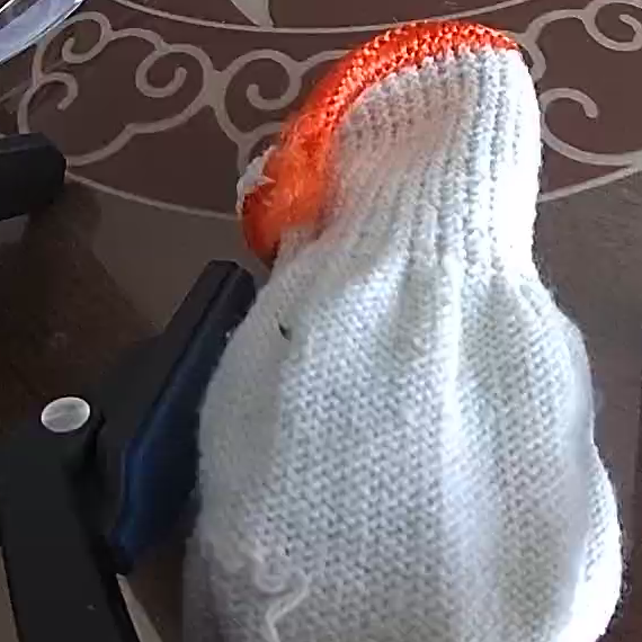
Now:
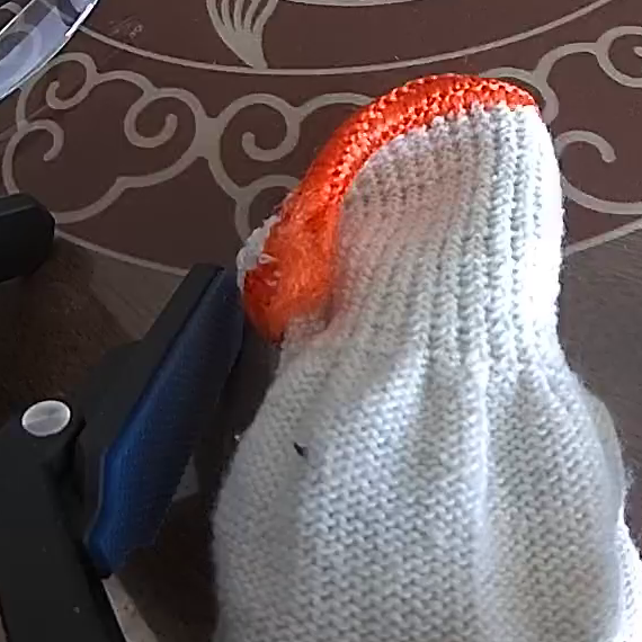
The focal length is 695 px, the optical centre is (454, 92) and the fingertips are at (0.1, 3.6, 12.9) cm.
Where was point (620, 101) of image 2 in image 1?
[604, 63]
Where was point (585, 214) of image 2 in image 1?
[567, 163]
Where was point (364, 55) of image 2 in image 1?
[364, 17]
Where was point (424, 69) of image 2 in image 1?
[420, 29]
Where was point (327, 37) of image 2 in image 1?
[330, 0]
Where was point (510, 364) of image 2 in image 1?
[484, 269]
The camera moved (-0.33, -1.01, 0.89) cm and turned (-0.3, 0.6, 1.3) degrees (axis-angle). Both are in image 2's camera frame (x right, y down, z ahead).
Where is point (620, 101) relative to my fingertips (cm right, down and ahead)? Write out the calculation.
Match in image 1: (604, 63)
Lens distortion: small
With the camera's turn undone = (604, 63) rotated by (0.3, -0.6, -1.3) degrees = (596, 56)
Parallax in y = 56 - 101 = -45 px
Pixels from centre = 56 - 92 = -36 px
Depth = (focal length * move down - pixels from centre * move ahead) / parallax = (695 * (-1.01) - (-36) * 0.89) / (-45) = (-701.95 - (-32.04)) / (-45) = -669.91 / (-45) = 14.9 cm
Right of the camera = (x - centre x) * depth / focal length = (620 - 454) * 14.9 / 695 = 3.6 cm
Down from the camera = (y - centre y) * depth / focal length = (101 - 92) * 14.9 / 695 = 0.2 cm
From the fingertips = (right, down, depth) - fingertips = (3.6, 0.2, 14.9) - (0.1, 3.6, 12.9) = (3.5, -3.4, 2.0) cm
Would closing now pinch that exact spot? no
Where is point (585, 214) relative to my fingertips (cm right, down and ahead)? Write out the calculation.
Match in image 1: (567, 163)
Lens distortion: small
With the camera's turn undone = (567, 163) rotated by (0.3, -0.6, -1.3) degrees = (561, 157)
Parallax in y = 157 - 214 = -57 px
Pixels from centre = 157 - 92 = 65 px
Depth = (focal length * move down - pixels from centre * move ahead) / parallax = (695 * (-1.01) - 65 * 0.89) / (-57) = (-701.95 - 57.85) / (-57) = -759.8 / (-57) = 13.3 cm
Right of the camera = (x - centre x) * depth / focal length = (585 - 454) * 13.3 / 695 = 2.5 cm
Down from the camera = (y - centre y) * depth / focal length = (214 - 92) * 13.3 / 695 = 2.3 cm
From the fingertips = (right, down, depth) - fingertips = (2.5, 2.3, 13.3) - (0.1, 3.6, 12.9) = (2.4, -1.3, 0.4) cm
Would closing now pinch that exact spot? maybe
